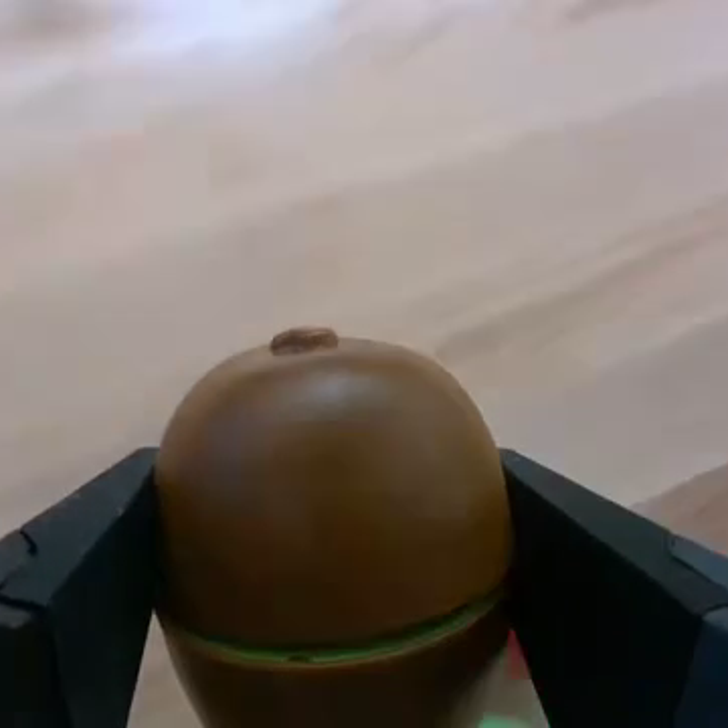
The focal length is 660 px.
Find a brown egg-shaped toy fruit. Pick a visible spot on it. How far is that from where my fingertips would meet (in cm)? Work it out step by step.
Where the fingertips would meet: pixel (338, 483), depth ≈ 11.0 cm
Brown egg-shaped toy fruit: pixel (330, 514), depth ≈ 7.9 cm
Ahead = object depth - fingertip depth = 7.9 - 11.0 = -3.1 cm
Right of the fingertips ≈ -0.4 cm
Down from the fingertips ≈ -0.1 cm
Distance = √(ahead² + right² + down²) = √((-3.1)² + (-0.4)² + (-0.1)²) = 3.1 cm
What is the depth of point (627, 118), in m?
0.256
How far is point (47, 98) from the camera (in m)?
0.247
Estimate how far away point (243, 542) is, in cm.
8.1
